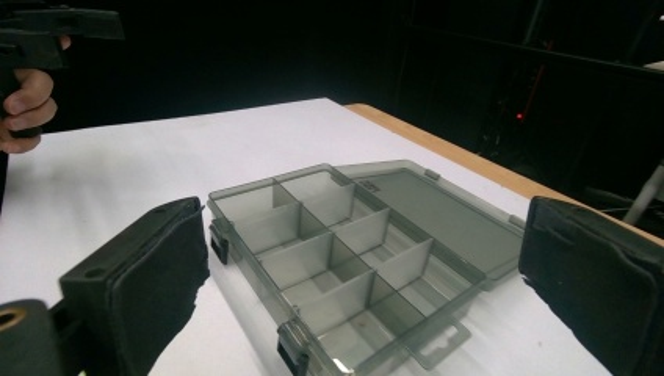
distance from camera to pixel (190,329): 23.0 cm
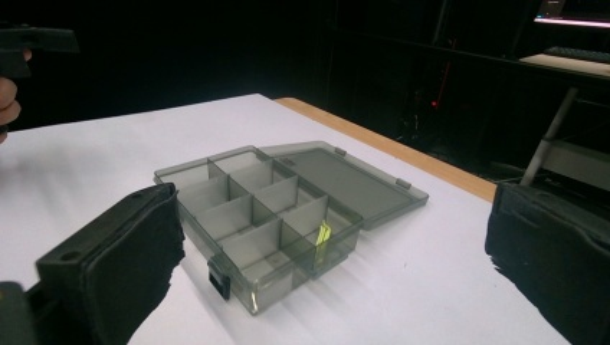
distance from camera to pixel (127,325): 6.4 cm
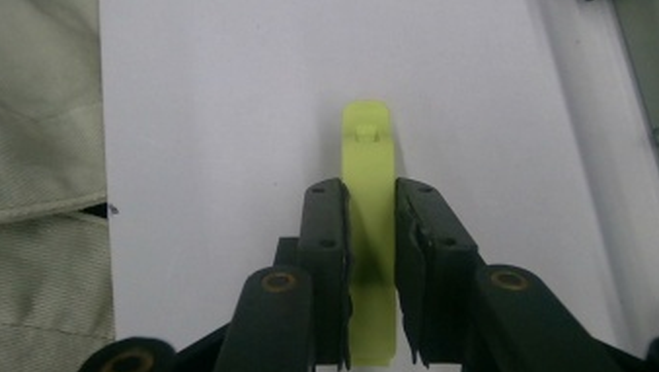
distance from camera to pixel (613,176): 12.4 cm
